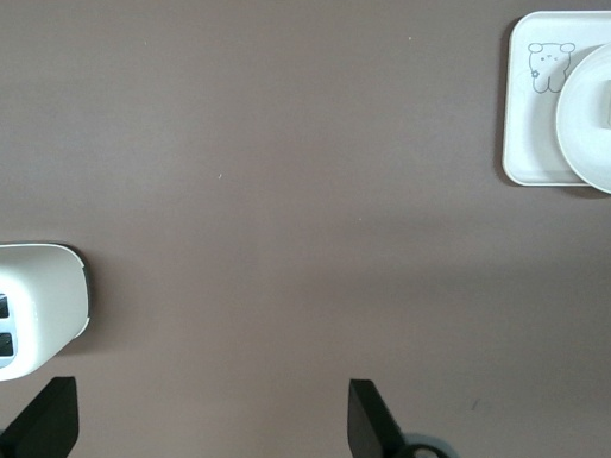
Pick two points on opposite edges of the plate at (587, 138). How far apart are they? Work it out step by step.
Physical span ≈ 16.1 cm
Edges: (587, 56), (587, 182)
Span in pixels = 182 - 56 = 126 px
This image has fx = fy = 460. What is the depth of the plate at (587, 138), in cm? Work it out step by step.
Distance = focal length × physical span / span in pixels = 460 × 16.1 / 126 = 58.8 cm
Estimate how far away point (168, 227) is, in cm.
62.6
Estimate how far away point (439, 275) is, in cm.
63.1
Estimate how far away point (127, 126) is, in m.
0.611
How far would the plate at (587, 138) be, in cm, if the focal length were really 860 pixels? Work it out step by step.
Distance = focal length × physical span / span in pixels = 860 × 16.1 / 126 = 109.9 cm
